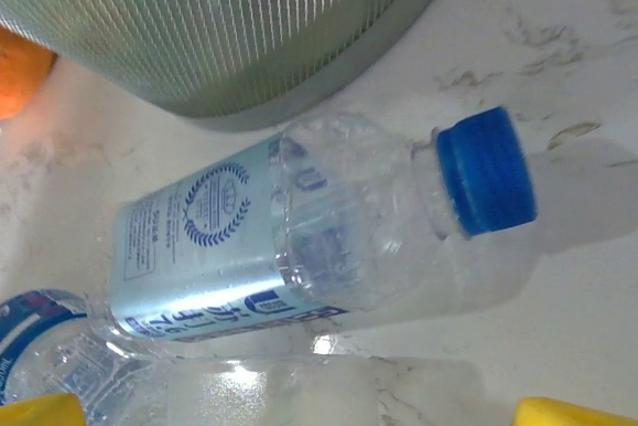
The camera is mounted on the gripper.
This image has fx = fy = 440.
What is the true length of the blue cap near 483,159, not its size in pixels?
3.0 cm.
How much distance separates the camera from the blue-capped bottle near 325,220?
12.2 cm.
